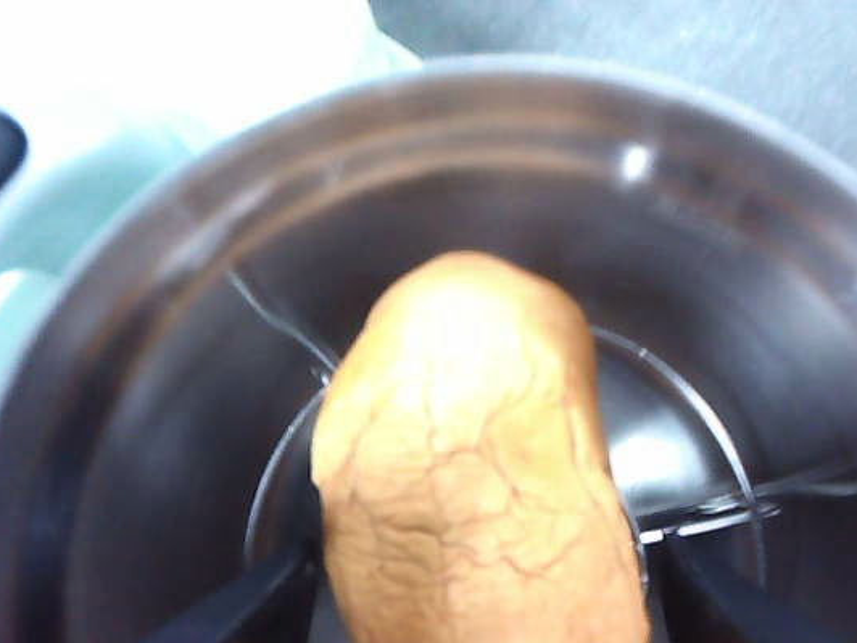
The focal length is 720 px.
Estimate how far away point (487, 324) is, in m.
0.11
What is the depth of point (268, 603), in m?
0.10
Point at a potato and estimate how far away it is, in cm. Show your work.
Position in the image: (484, 514)
Endpoints: (323, 553), (617, 493)
Span in the image = √((617 − 323)² + (553 − 493)²) = 300 px
Actual span ≈ 4.5 cm
Depth = focal length × actual span / span in the image = 720 × 4.5 / 300 = 10.8 cm
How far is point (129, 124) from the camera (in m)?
0.14
